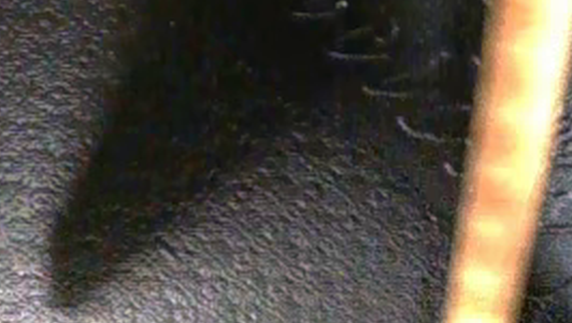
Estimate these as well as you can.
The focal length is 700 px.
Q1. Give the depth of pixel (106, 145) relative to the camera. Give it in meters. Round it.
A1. 0.09 metres.

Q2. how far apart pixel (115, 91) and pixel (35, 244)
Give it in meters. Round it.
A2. 0.03 metres.

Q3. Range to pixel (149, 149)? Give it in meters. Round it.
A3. 0.09 metres.

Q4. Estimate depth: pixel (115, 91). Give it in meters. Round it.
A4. 0.09 metres.

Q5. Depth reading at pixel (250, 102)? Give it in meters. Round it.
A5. 0.09 metres.

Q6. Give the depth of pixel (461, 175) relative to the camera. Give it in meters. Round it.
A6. 0.09 metres.

